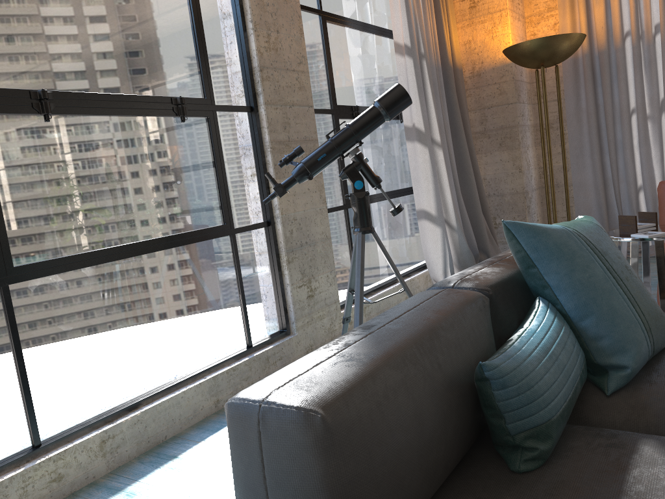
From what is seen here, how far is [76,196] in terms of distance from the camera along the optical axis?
7.40ft

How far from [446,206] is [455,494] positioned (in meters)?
3.46

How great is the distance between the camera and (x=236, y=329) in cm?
295

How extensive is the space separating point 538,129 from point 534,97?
1.00 ft

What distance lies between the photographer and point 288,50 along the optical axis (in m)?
3.28

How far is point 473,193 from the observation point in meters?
4.75

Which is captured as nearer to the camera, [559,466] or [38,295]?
[559,466]

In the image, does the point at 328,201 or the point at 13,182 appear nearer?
the point at 13,182

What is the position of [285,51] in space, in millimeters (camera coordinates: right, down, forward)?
(-266, -1118, 3256)

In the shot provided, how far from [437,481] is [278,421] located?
0.42 metres

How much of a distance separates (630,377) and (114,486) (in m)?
1.78

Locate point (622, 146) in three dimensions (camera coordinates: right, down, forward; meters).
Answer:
(2.51, -0.89, 4.98)

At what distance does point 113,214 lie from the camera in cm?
239

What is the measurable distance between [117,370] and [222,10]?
1847 mm

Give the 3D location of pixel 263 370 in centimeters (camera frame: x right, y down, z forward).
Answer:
(-36, 63, 300)

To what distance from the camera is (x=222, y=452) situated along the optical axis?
229 cm

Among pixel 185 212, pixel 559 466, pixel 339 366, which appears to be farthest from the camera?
pixel 185 212

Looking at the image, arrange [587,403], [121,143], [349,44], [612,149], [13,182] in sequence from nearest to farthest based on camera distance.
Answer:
[587,403]
[13,182]
[121,143]
[349,44]
[612,149]

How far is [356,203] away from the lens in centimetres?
268

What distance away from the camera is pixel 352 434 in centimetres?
91

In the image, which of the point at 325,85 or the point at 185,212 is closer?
the point at 185,212

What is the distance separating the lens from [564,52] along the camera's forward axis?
433 centimetres

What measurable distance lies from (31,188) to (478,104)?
13.6 feet
